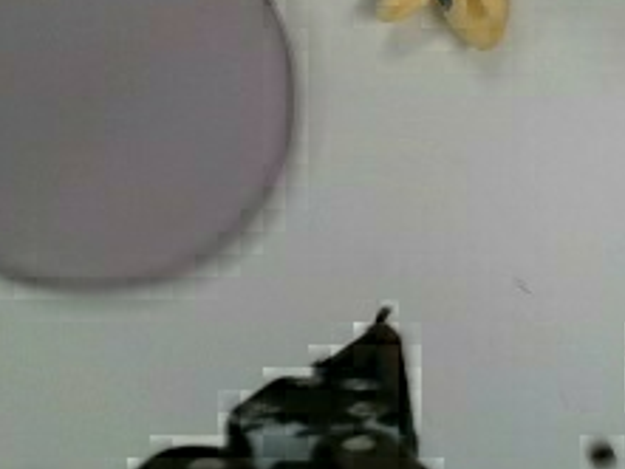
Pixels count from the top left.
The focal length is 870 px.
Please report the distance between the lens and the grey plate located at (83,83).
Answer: 46.7 cm
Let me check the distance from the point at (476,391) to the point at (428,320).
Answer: 5.0 cm
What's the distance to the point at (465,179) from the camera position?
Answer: 51.4 cm
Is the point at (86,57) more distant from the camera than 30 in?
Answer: No
